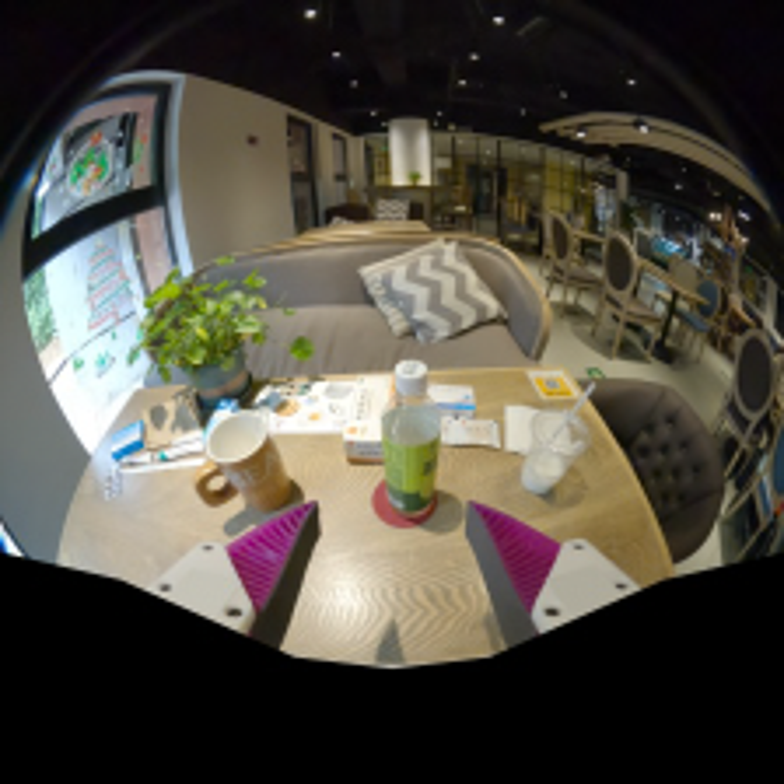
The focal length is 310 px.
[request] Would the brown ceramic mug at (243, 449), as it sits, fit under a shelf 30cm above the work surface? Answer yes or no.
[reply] Yes
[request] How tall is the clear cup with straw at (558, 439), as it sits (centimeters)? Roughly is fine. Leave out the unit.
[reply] 11
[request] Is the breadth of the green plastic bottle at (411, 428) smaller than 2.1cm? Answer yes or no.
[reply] No
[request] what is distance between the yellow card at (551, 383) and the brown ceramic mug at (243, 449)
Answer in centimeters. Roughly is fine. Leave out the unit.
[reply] 60
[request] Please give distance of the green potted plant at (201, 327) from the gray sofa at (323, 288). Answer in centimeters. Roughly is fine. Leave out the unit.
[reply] 107
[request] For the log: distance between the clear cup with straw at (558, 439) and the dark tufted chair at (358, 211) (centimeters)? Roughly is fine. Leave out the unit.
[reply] 404
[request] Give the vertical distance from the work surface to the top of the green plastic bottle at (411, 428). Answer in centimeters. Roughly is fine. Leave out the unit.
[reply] 21
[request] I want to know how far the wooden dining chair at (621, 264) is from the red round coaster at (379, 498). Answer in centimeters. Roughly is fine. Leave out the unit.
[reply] 234
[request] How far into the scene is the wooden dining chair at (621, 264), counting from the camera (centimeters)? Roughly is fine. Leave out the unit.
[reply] 161
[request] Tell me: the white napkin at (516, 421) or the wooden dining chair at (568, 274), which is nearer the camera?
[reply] white napkin
